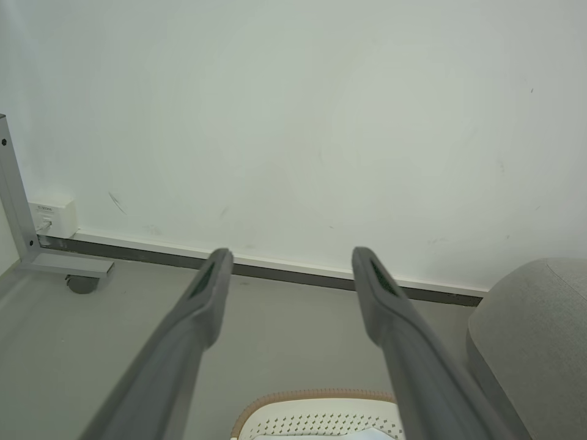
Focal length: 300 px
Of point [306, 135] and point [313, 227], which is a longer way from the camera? point [313, 227]
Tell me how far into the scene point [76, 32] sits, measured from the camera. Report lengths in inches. ~21.8 inches
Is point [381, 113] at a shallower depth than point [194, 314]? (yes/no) no
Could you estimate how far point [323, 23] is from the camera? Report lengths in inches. ~22.4 inches
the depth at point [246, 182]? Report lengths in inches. ~28.2 inches
